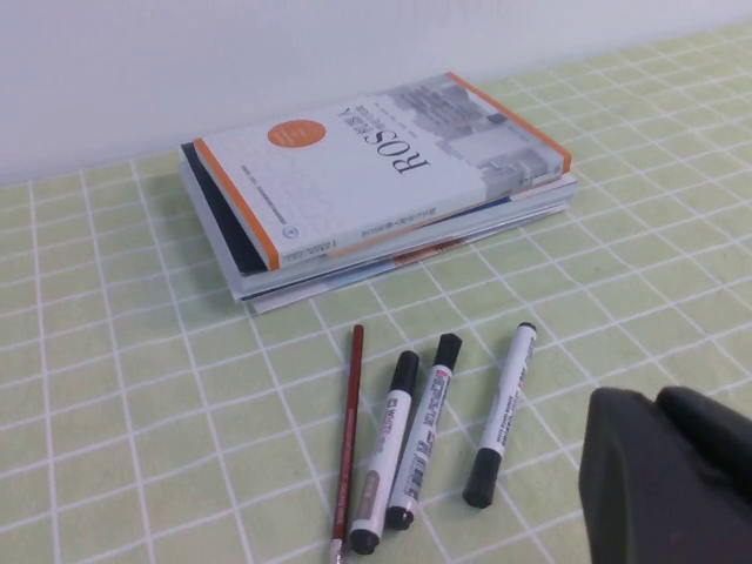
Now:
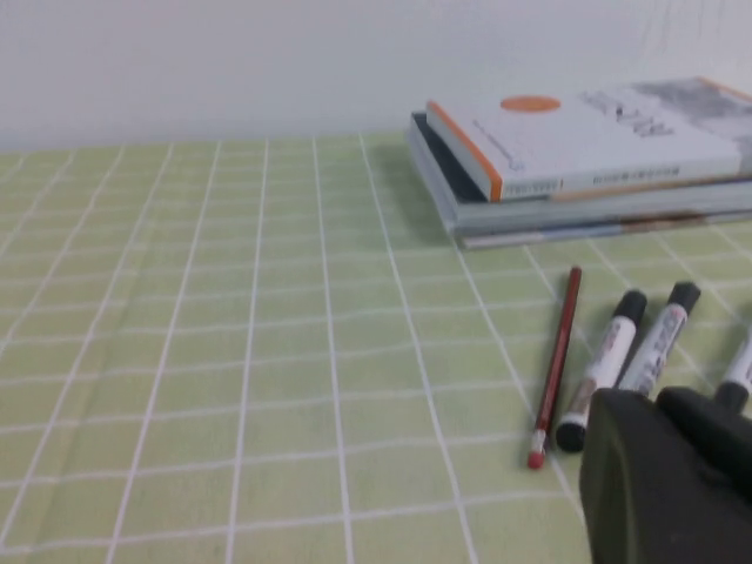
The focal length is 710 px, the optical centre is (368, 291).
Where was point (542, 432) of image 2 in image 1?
[338, 542]
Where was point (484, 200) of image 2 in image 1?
[265, 269]
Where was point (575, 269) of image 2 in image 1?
[357, 327]
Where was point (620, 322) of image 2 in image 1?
[397, 396]
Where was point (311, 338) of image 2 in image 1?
[116, 466]
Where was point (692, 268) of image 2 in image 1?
[457, 303]
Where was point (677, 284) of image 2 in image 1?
[442, 338]
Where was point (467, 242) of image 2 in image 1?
[257, 307]
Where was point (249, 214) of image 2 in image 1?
[26, 301]
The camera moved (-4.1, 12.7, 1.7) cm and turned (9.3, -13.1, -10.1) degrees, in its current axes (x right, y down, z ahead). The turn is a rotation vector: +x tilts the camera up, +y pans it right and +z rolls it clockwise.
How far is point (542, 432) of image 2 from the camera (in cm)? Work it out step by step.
Match in image 1: (338, 542)
Lens distortion: small
Without the rotation = (338, 542) rotated by (-9.3, 13.1, 10.1) degrees = (447, 689)
Disparity in y = 689 − 432 = 257 px
Pixels from centre = 689 − 291 = 398 px
Depth = (focal length × move down − pixels from centre × move ahead) / disparity = (710 × 12.7 − 398 × 1.7) / 257 = (9017 − 676.6) / 257 = 8340.4 / 257 = 32.5 cm
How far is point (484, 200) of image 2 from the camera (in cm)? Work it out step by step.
Match in image 1: (265, 269)
Lens distortion: small
Without the rotation = (265, 269) rotated by (-9.3, 13.1, 10.1) degrees = (423, 381)
Disparity in y = 381 − 200 = 181 px
Pixels from centre = 381 − 291 = 90 px
Depth = (focal length × move down − pixels from centre × move ahead) / disparity = (710 × 12.7 − 90 × 1.7) / 181 = (9017 − 153) / 181 = 8864 / 181 = 49.0 cm
